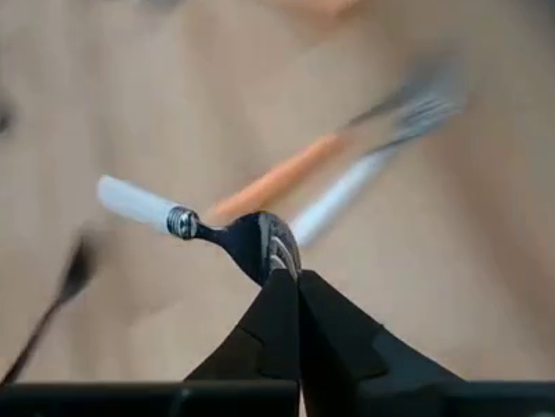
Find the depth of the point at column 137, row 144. 383 mm.
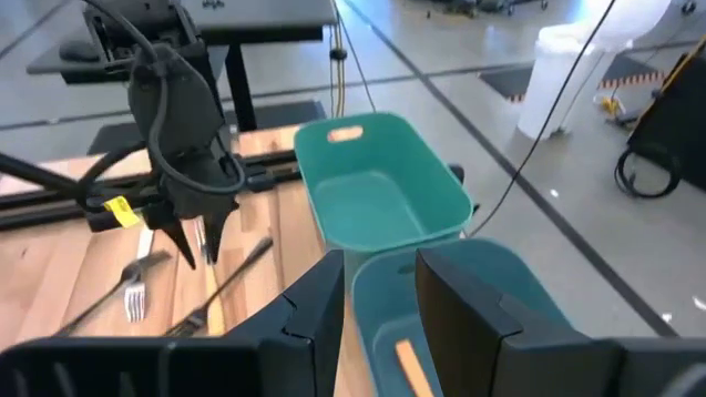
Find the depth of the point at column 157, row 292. 484 mm.
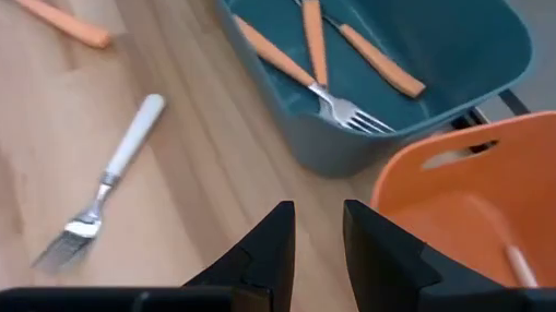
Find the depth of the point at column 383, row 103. 358 mm.
